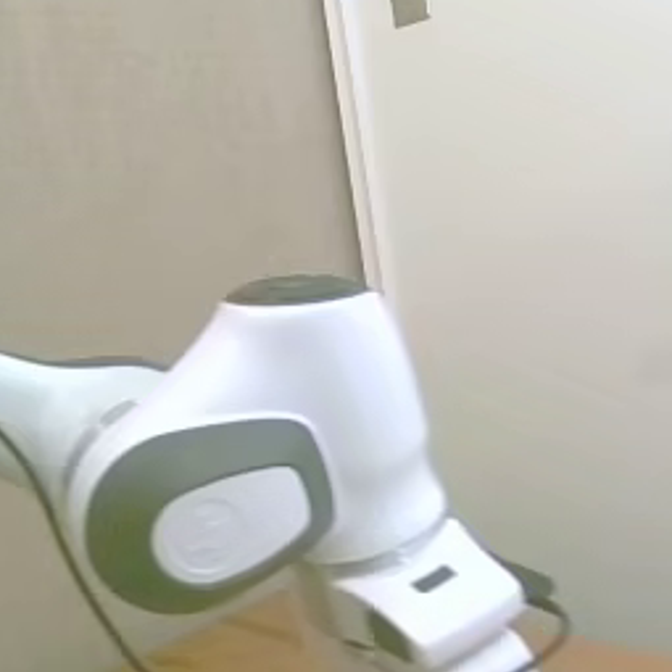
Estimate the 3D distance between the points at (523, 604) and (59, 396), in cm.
25.3
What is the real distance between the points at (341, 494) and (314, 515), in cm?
2.4
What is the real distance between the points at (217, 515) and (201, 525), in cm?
0.8
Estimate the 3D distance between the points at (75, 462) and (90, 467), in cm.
2.4
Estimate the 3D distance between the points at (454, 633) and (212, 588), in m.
0.112
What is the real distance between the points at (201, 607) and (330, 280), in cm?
16.0
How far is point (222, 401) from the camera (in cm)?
45.1
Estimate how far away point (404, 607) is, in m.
0.490
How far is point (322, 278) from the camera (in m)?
0.490
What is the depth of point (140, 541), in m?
0.432
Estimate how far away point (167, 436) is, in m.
0.438
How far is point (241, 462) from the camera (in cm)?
43.9
